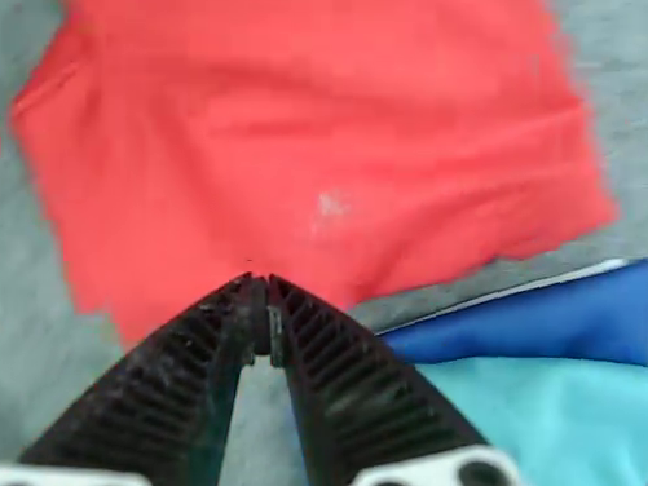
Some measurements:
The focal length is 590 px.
Q: The spot at <392, 26>: more than 0.3 m from the lens or not?
A: no
Q: How far away does the spot at <439, 195> sit from the point where this was shot, in m?
A: around 0.246 m
Q: how far away is the spot at <511, 291> from the spot at <326, 213>
Use m.
A: around 0.091 m
Q: Find the depth of the spot at <104, 8>. Use m.
A: around 0.199 m
Q: Can you tell how far the spot at <239, 465> is from the camera, in m?
A: around 0.292 m
Q: Estimate the distance between the camera and the spot at <402, 453>. Use m.
A: around 0.086 m
